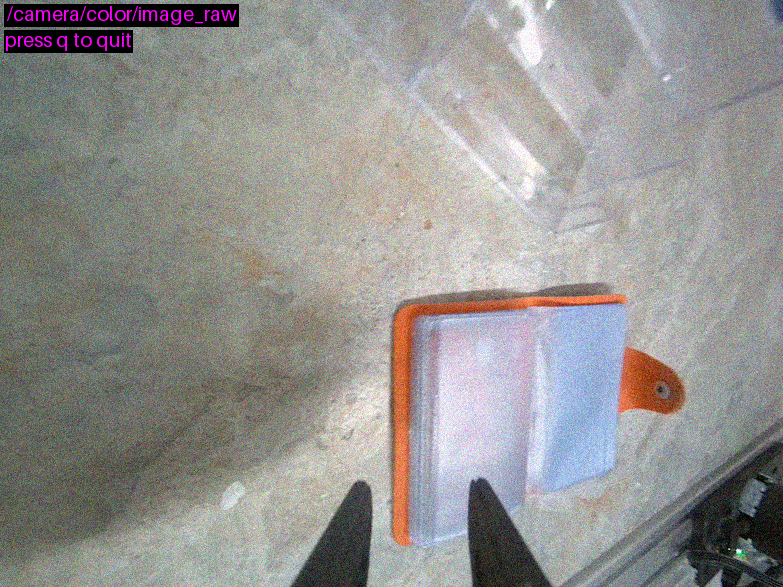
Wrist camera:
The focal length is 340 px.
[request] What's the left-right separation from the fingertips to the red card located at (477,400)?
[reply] 2.7 centimetres to the right
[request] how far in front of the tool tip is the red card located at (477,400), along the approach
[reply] About 5.4 centimetres
